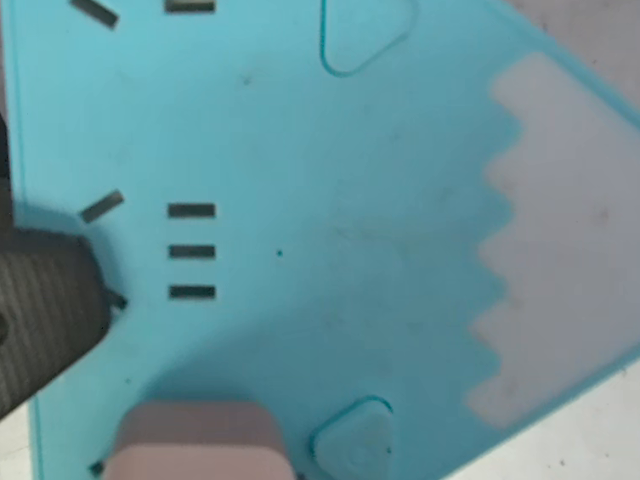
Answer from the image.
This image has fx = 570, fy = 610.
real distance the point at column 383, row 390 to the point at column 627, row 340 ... 38mm
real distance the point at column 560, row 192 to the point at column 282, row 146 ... 43mm
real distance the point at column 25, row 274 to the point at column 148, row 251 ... 19mm
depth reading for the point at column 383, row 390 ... 102mm
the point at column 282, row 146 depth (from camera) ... 88mm
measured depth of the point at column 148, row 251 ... 89mm
